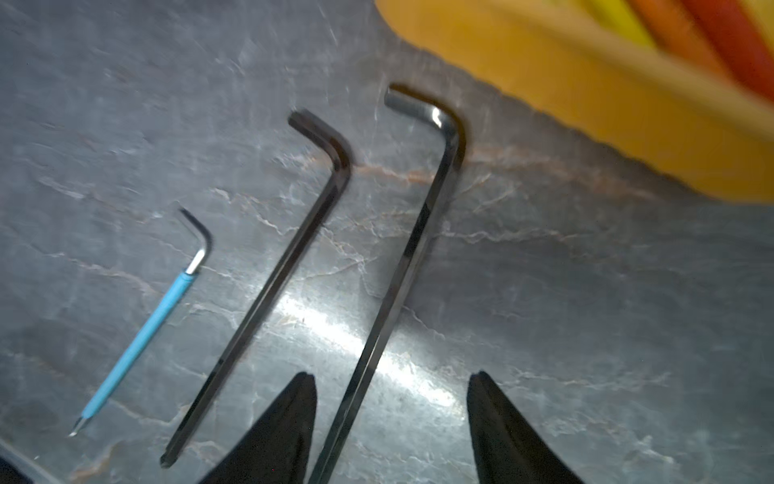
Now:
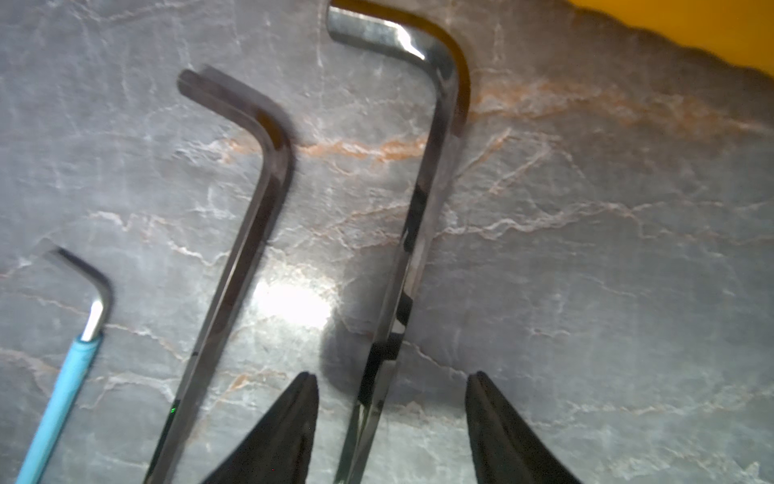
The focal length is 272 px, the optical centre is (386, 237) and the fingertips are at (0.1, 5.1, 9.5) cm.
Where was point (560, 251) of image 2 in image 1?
[517, 258]
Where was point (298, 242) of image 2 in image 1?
[343, 227]
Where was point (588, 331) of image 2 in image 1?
[532, 317]
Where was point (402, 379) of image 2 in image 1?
[399, 334]
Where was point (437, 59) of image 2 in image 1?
[447, 127]
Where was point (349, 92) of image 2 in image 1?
[391, 137]
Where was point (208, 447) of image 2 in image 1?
[253, 367]
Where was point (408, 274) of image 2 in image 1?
[412, 260]
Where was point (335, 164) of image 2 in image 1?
[375, 180]
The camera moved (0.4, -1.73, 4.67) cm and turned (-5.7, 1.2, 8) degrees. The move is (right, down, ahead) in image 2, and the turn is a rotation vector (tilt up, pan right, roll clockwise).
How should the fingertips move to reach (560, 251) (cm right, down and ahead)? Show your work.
Same point in image 1: (517, 258)
Lens distortion: small
Corrected for the turn = (517, 258) rotated by (5.7, -1.2, -8) degrees = (510, 213)
Shift in x = 510 - 560 = -50 px
Pixels from centre = 510 - 386 = 124 px
Depth = (focal length · move right - pixels from centre · move ahead) / shift = (272 · 0.4 - 124 · 4.67) / (-50) = (108.8 - 579.08) / (-50) = -470.28 / (-50) = 9.4 cm
Right of the camera = (x - centre x) · depth / focal length = (560 - 386) · 9.4 / 272 = 6.0 cm
Down from the camera = (y - centre y) · depth / focal length = (251 - 237) · 9.4 / 272 = 0.5 cm
Offset = (right, down, depth) - fingertips = (6.0, 0.5, 9.4) - (0.1, 5.1, 9.5) = (5.9, -4.6, -0.1) cm
Between the fingers? no
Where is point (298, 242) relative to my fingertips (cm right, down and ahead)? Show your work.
Same point in image 1: (343, 227)
Lens distortion: small
Corrected for the turn = (343, 227) rotated by (5.7, -1.2, -8) degrees = (334, 206)
Shift in x = 334 - 298 = 36 px
Pixels from centre = 334 - 386 = -52 px
Depth = (focal length · move right - pixels from centre · move ahead) / shift = (272 · 0.4 - (-52) · 4.67) / 36 = (108.8 - (-242.84)) / 36 = 351.64 / 36 = 9.8 cm
Right of the camera = (x - centre x) · depth / focal length = (298 - 386) · 9.8 / 272 = -3.2 cm
Down from the camera = (y - centre y) · depth / focal length = (242 - 237) · 9.8 / 272 = 0.2 cm
Offset = (right, down, depth) - fingertips = (-3.2, 0.2, 9.8) - (0.1, 5.1, 9.5) = (-3.3, -4.9, 0.3) cm
Between the fingers? no
